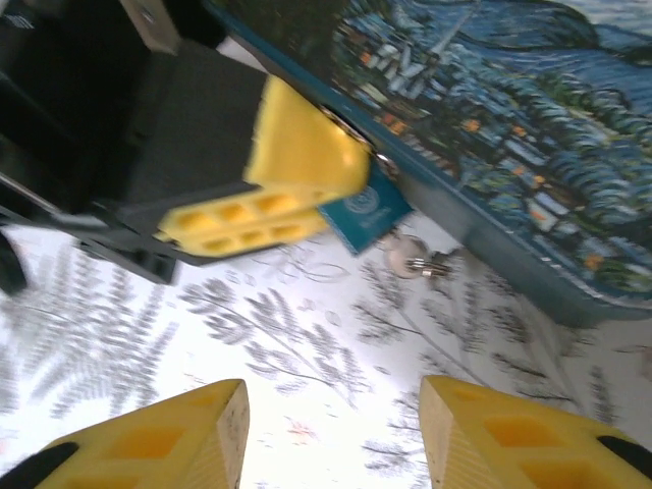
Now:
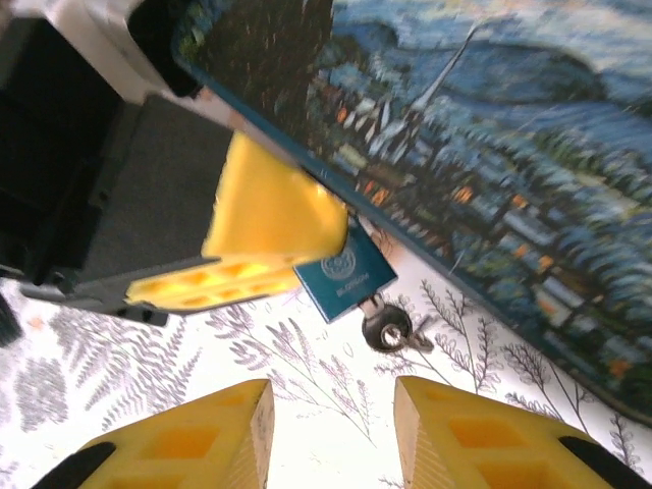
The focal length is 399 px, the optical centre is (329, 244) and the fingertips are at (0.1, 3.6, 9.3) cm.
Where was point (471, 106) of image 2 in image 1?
[482, 52]
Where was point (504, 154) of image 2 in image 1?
[509, 92]
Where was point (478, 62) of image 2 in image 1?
[491, 15]
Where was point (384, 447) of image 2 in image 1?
[370, 414]
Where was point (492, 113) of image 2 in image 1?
[501, 58]
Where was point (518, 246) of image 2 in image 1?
[516, 168]
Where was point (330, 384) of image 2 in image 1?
[313, 354]
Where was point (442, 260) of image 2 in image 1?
[450, 180]
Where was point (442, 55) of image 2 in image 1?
[459, 9]
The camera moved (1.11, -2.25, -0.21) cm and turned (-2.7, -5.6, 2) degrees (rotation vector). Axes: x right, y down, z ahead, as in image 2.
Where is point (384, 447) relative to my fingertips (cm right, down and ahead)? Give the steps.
Same point in image 1: (370, 414)
Lens distortion: small
With the camera's turn undone = (370, 414) rotated by (2.7, 5.6, -2) degrees = (414, 392)
Shift in y = 392 − 447 = -55 px
Pixels from centre = 392 − 244 = 148 px
Depth = (focal length × move down − pixels from centre × move ahead) / shift = (399 × (-2.25) − 148 × (-0.21)) / (-55) = (-897.75 − (-31.08)) / (-55) = -866.67 / (-55) = 15.8 cm
Right of the camera = (x − centre x) × depth / focal length = (384 − 329) × 15.8 / 399 = 2.2 cm
Down from the camera = (y − centre y) × depth / focal length = (447 − 244) × 15.8 / 399 = 8.0 cm
From the fingertips = (right, down, depth) − fingertips = (2.2, 8.0, 15.8) − (0.1, 3.6, 9.3) = (2.1, 4.4, 6.5) cm
Would the fingertips close on that exact spot? no
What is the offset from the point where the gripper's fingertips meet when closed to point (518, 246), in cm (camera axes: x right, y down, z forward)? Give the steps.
Same point in image 1: (516, 168)
Lens distortion: small
With the camera's turn undone = (516, 168) rotated by (2.7, 5.6, -2) degrees = (565, 136)
Shift in y = 136 − 246 = -110 px
Pixels from centre = 136 − 244 = -108 px
Depth = (focal length × move down − pixels from centre × move ahead) / shift = (399 × (-2.25) − (-108) × (-0.21)) / (-110) = (-897.75 − 22.68) / (-110) = -920.43 / (-110) = 8.4 cm
Right of the camera = (x − centre x) × depth / focal length = (518 − 329) × 8.4 / 399 = 4.0 cm
Down from the camera = (y − centre y) × depth / focal length = (246 − 244) × 8.4 / 399 = 0.0 cm
From the fingertips = (right, down, depth) − fingertips = (4.0, 0.0, 8.4) − (0.1, 3.6, 9.3) = (3.9, -3.6, -0.9) cm
Would the fingertips close on that exact spot? no
